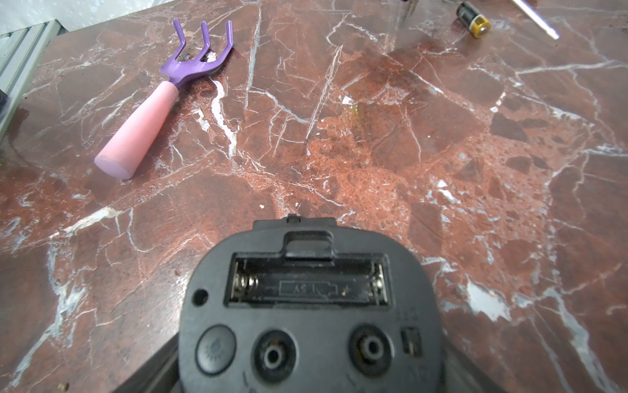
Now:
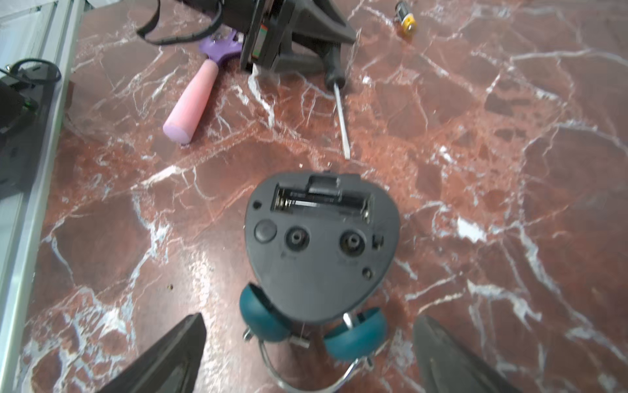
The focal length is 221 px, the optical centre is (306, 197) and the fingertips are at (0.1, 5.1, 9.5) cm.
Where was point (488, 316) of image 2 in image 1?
out of view
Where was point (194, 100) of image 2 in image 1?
[138, 128]
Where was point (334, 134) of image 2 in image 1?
[305, 165]
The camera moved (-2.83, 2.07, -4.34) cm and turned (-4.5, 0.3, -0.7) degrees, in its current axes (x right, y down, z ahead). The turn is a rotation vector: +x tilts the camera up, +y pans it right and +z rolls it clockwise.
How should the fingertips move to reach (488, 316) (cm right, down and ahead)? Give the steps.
Same point in image 1: out of view, so can't triangulate
Depth by eye ≈ 14.1 cm
Right of the camera ≈ 11.7 cm
Down from the camera ≈ 7.1 cm
Offset = (right, down, depth) − fingertips = (11.7, 7.1, 14.1) − (0.1, 5.1, 9.5) = (11.6, 2.0, 4.6) cm
Between the fingers? no
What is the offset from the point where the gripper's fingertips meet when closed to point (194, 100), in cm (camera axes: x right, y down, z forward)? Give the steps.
Same point in image 1: (138, 128)
Lens distortion: small
Without the rotation = (138, 128) rotated by (4.5, -0.3, 0.7) degrees = (132, 106)
Disparity in x = 132 − 194 = -62 px
Pixels from centre = 132 − 306 = -174 px
Depth = (focal length × move right − pixels from centre × move ahead) / disparity = (221 × (-2.83) − (-174) × (-4.34)) / (-62) = (-625.43 − 755.16) / (-62) = -1380.59 / (-62) = 22.3 cm
Right of the camera ≈ -11.4 cm
Down from the camera ≈ -9.2 cm
Offset = (right, down, depth) − fingertips = (-11.4, -9.2, 22.3) − (0.1, 5.1, 9.5) = (-11.5, -14.3, 12.8) cm
Between the fingers? no
